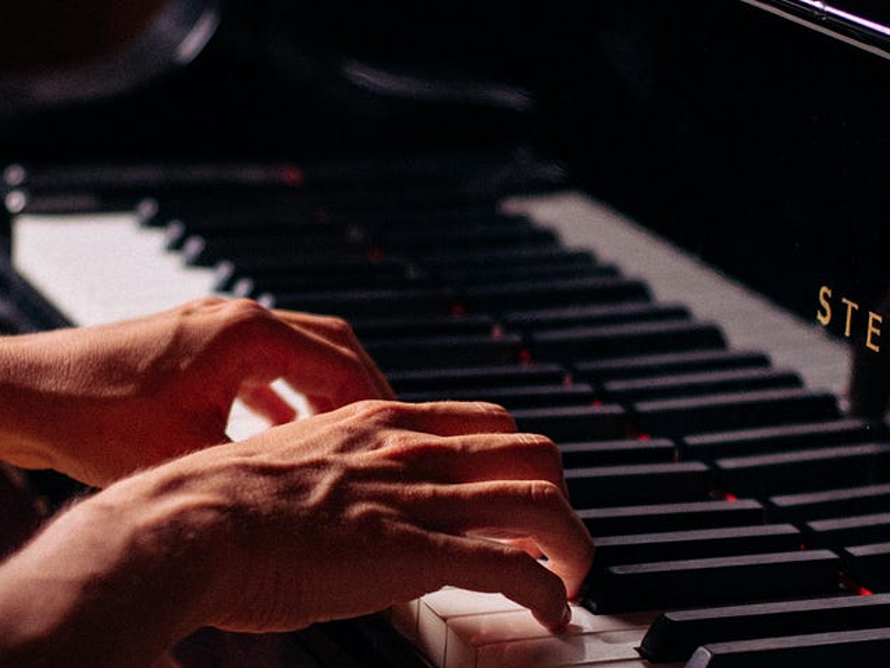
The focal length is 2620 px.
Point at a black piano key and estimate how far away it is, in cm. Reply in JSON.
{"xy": [711, 582], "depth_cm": 89.8}
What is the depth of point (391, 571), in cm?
87.4
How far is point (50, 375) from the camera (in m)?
1.048
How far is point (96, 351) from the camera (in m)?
1.049
